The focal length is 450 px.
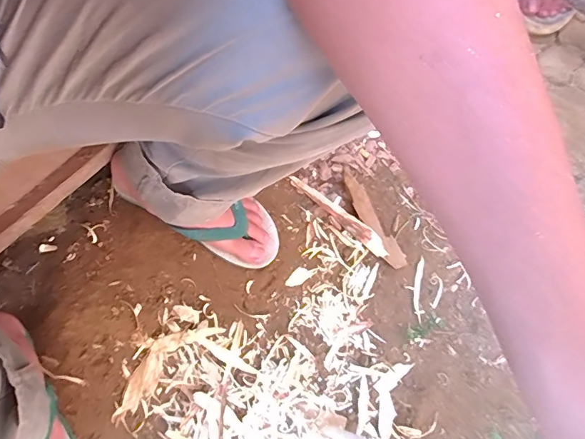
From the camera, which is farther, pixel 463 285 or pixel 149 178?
pixel 463 285

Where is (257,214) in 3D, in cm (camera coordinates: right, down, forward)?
(-5.2, -0.8, 64.9)

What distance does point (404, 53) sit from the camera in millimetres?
180

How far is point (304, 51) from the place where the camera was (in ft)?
0.79

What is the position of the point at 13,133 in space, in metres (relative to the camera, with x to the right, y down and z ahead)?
(-0.235, -0.073, 0.362)

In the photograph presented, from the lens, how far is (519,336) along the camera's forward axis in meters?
0.17

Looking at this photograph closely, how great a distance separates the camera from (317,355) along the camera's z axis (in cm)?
61.7

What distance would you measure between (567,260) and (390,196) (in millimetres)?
569

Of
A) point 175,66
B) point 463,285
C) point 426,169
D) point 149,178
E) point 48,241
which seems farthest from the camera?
point 463,285

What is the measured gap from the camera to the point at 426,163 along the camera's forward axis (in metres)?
0.18

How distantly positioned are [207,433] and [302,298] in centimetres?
21.2

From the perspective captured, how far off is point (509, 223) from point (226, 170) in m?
0.29

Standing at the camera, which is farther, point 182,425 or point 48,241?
point 48,241

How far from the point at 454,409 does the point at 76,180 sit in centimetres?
60.1

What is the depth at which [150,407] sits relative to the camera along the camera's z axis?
55.9 centimetres

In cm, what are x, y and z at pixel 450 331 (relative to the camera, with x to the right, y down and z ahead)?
(22.6, 16.1, 68.4)

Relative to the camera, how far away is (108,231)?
0.63 m

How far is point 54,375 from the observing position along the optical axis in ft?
1.84

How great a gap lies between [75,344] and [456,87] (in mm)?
567

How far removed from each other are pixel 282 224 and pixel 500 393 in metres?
0.38

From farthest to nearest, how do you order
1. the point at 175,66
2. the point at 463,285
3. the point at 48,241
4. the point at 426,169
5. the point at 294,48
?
the point at 463,285 > the point at 48,241 > the point at 175,66 > the point at 294,48 > the point at 426,169

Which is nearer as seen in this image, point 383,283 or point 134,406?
point 134,406

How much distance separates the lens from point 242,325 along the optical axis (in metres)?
0.62
